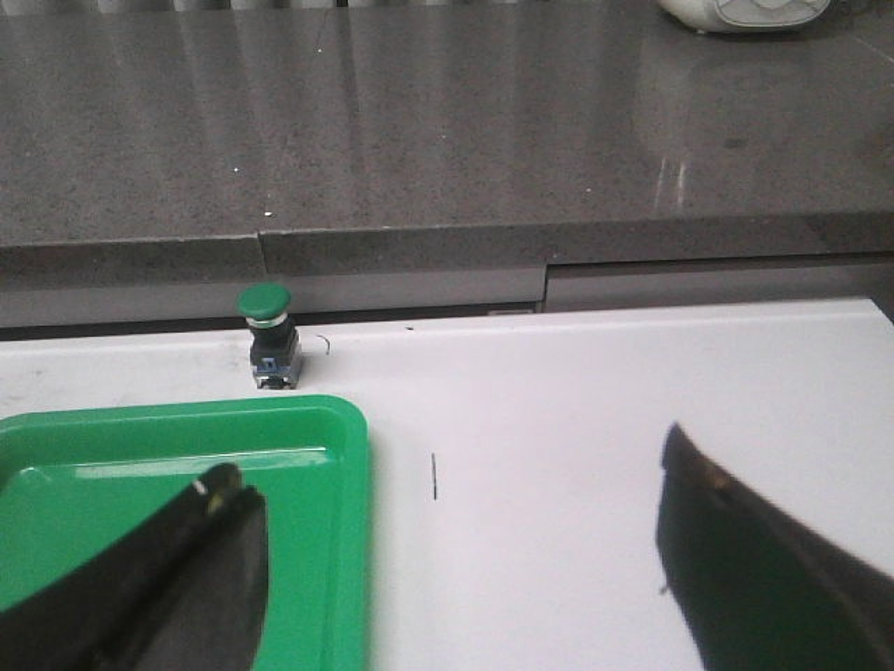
Ignore everything else; how wide is the green button?
Somewhere near 36 mm.
Depth estimate for the green button, please.
About 491 mm.
